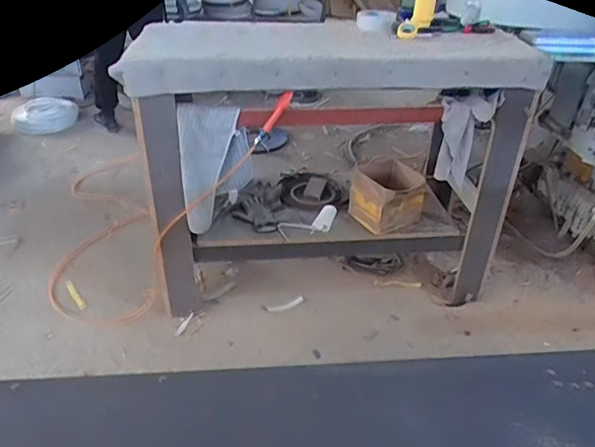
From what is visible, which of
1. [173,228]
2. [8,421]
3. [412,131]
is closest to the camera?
[8,421]

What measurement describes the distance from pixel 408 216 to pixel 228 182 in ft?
1.896

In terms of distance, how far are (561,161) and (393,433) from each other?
1.285 m

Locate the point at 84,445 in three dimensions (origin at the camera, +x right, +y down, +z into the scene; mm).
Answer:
(-280, 293, 648)

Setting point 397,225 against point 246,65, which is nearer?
point 246,65

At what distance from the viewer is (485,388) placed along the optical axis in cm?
72.5

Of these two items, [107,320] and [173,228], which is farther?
[107,320]

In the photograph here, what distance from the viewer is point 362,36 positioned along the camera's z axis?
137.1 centimetres

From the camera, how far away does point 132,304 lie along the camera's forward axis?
1.720 meters

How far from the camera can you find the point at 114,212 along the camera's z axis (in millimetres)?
2160

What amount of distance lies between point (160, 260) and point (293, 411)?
1.008 metres

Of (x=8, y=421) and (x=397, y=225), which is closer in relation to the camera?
(x=8, y=421)

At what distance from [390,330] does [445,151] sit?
2.108 feet

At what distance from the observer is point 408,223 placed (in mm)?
1592

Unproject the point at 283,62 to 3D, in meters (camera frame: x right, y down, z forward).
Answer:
(-0.034, -0.397, 1.213)

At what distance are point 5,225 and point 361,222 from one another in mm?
1553

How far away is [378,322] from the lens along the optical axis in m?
1.677

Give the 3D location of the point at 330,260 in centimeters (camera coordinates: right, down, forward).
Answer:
(12.4, 14.2, 186.9)

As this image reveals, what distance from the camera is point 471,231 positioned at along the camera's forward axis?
155.3cm

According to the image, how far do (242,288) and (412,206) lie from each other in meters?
0.714

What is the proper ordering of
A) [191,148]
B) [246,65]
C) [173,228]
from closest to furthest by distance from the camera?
[246,65]
[191,148]
[173,228]

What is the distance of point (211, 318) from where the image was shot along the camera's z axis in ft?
5.552

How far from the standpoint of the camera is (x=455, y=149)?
134.6 cm
